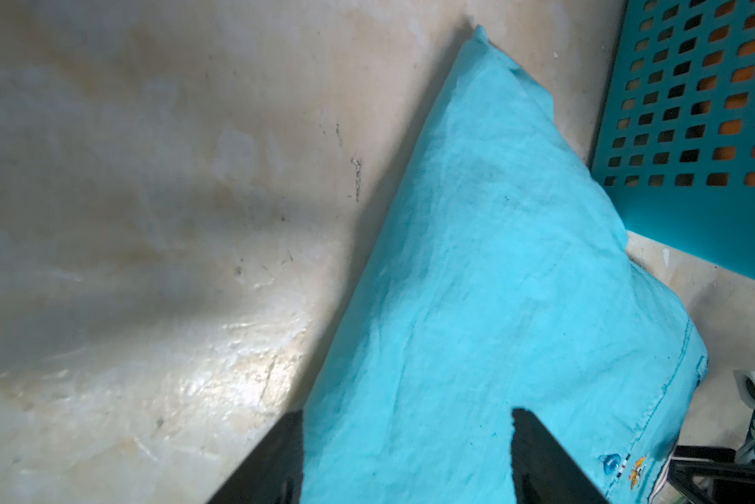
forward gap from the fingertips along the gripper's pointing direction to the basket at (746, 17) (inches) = 4.3
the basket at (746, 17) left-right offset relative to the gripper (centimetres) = right by 14.3
